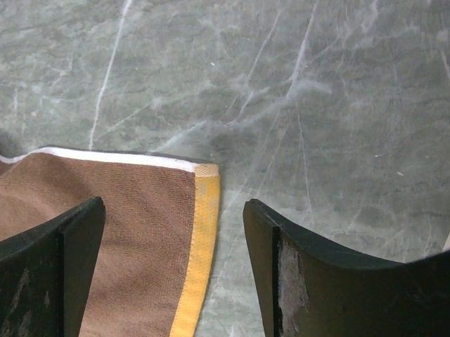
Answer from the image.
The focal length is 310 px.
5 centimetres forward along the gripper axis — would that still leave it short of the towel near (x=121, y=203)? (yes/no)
No
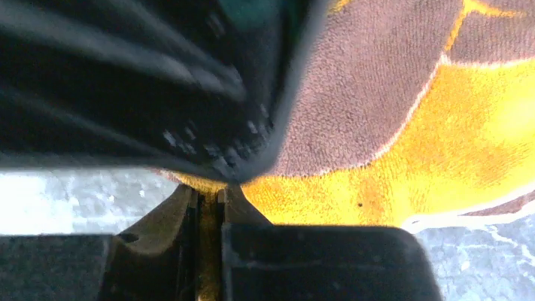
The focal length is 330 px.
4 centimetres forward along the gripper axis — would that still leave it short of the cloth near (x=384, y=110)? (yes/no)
No
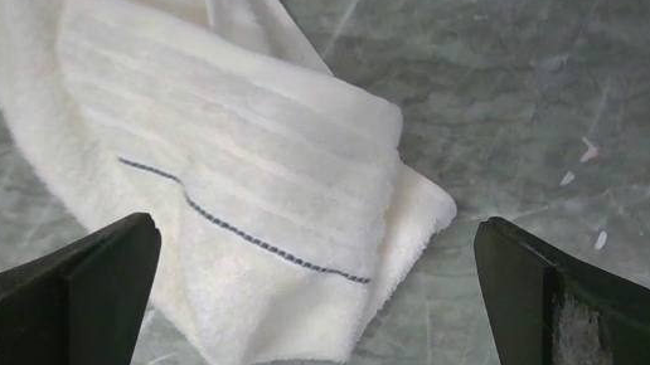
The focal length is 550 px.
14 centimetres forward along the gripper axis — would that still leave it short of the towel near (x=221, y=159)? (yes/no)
No
